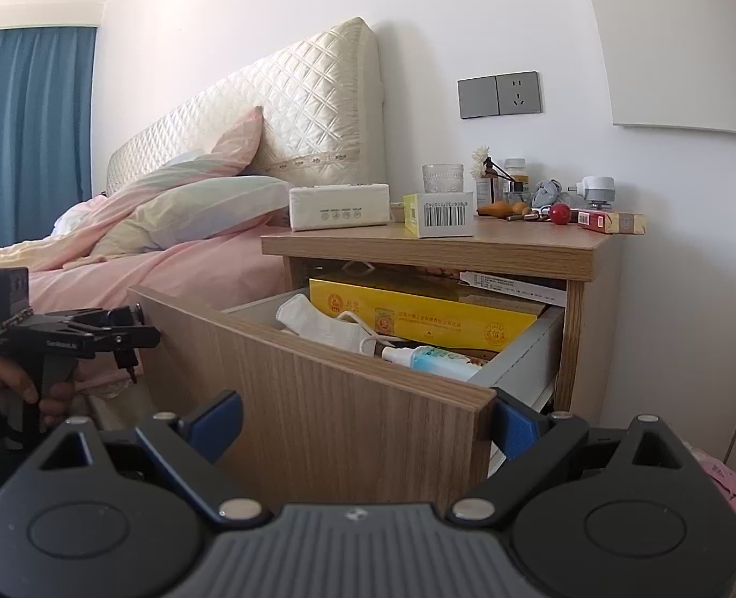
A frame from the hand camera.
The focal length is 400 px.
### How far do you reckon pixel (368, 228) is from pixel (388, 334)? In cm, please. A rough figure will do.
16

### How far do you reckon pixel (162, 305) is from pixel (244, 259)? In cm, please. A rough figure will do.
32

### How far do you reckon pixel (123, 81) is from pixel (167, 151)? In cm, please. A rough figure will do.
122

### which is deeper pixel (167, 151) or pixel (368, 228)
pixel (167, 151)

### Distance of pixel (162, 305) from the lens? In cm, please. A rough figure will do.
30

